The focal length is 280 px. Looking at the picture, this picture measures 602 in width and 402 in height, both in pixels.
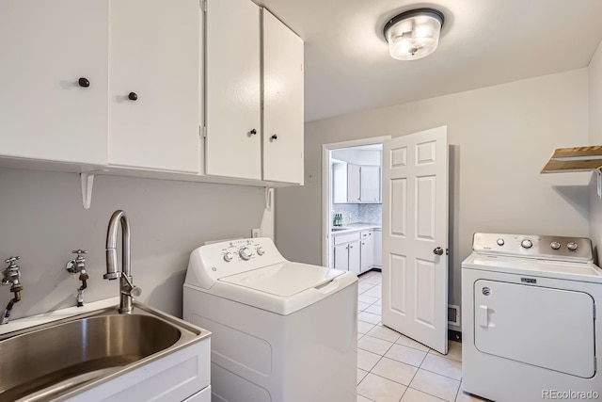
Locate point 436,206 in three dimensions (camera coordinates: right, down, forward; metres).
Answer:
(1.19, 0.05, 2.48)

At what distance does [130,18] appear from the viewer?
100cm

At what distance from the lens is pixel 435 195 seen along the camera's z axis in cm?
249

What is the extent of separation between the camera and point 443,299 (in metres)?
2.40

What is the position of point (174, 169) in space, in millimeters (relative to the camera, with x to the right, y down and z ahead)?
(-504, -124, 1131)

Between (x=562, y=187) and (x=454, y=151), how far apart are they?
0.82 meters

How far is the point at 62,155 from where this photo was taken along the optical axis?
2.73 ft

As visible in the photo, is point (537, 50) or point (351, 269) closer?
point (537, 50)

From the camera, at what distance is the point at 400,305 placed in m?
2.78

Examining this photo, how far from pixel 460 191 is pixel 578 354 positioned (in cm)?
138

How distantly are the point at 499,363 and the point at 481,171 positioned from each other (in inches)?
59.3

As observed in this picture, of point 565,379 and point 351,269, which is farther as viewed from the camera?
point 351,269

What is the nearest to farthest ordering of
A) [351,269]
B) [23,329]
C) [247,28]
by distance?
[23,329] < [247,28] < [351,269]

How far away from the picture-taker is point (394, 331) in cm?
283

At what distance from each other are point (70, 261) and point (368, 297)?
11.3 feet

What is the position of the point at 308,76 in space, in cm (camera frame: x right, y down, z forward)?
(6, -101, 230)

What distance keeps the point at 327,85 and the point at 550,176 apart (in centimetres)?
192

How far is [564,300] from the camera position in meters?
1.66

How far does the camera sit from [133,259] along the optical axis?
1.35 m

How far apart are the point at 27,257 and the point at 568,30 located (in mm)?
2928

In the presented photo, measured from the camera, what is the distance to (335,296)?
4.57 ft

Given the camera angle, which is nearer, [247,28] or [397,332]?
[247,28]

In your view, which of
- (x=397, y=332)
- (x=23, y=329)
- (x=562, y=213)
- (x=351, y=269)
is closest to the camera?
(x=23, y=329)
